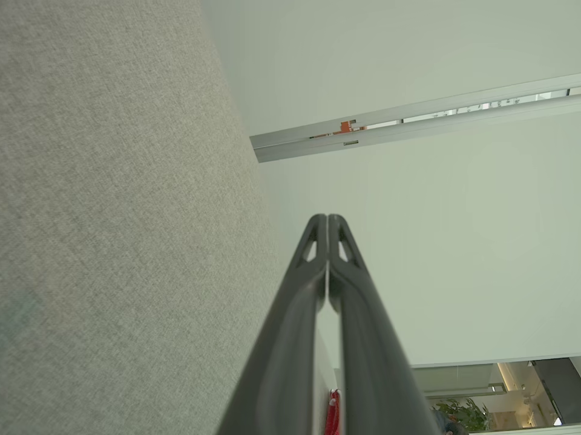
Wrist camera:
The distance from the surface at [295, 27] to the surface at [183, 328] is 59.8 cm.
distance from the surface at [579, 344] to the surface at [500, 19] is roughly 108.3 cm
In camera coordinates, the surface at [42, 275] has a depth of 14.4 cm.
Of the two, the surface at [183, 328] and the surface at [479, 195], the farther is the surface at [479, 195].
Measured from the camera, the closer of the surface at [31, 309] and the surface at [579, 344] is the surface at [31, 309].
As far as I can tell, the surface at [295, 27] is 58.3 cm from the camera.
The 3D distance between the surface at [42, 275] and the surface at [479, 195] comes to 82.6 cm.
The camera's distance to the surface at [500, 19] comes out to 50.7 cm.
